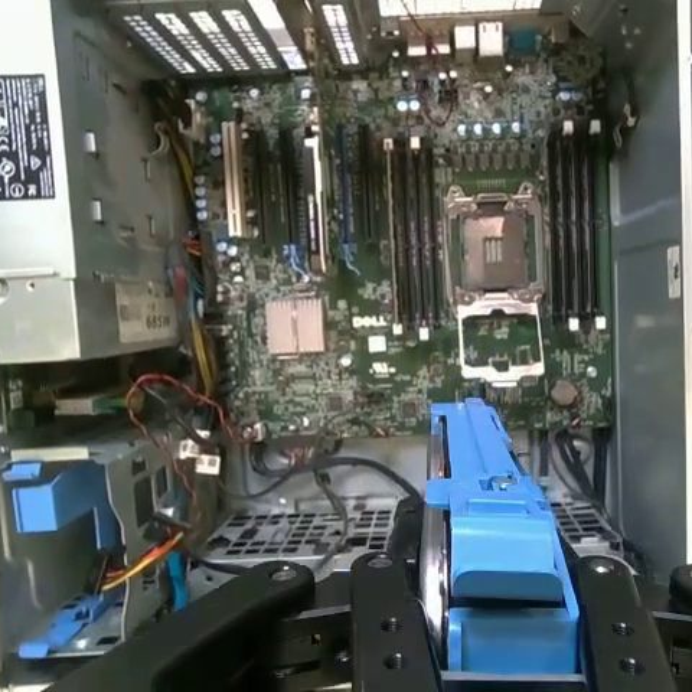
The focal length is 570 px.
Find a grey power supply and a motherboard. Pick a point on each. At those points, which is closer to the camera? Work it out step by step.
Grey power supply: pixel (30, 173), depth ≈ 29.9 cm
Motherboard: pixel (400, 260), depth ≈ 44.6 cm
Depths: 29.9 < 44.6
Closer: grey power supply
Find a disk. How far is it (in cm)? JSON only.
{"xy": [488, 554], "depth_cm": 9.9}
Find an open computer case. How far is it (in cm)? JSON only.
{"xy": [658, 289], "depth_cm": 36.2}
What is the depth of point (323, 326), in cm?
44.9
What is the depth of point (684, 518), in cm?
31.9
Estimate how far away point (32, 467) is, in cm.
31.9
